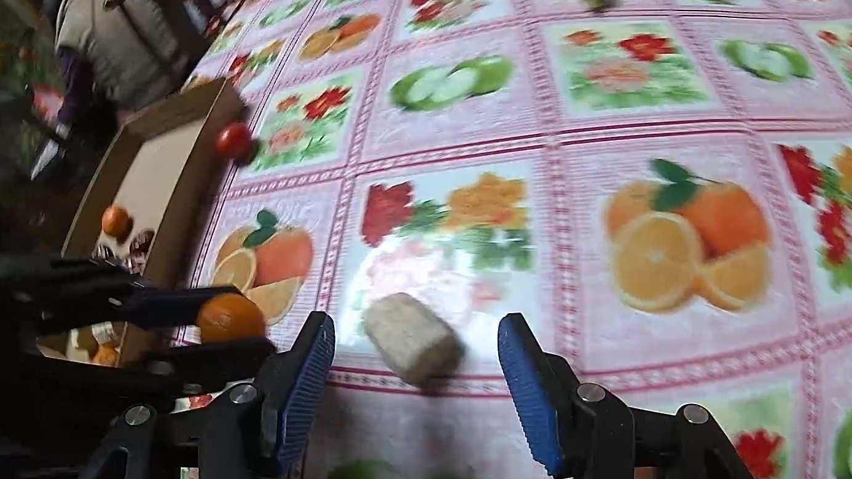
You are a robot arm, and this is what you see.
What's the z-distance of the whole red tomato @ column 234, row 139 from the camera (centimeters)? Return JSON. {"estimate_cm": 28}
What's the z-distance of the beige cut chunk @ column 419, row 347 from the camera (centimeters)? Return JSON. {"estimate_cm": 14}
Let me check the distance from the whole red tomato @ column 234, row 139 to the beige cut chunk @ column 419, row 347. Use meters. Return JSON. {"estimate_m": 0.23}
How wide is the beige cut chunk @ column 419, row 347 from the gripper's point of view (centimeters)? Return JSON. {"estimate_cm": 3}
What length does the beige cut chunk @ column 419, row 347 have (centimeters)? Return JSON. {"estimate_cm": 4}
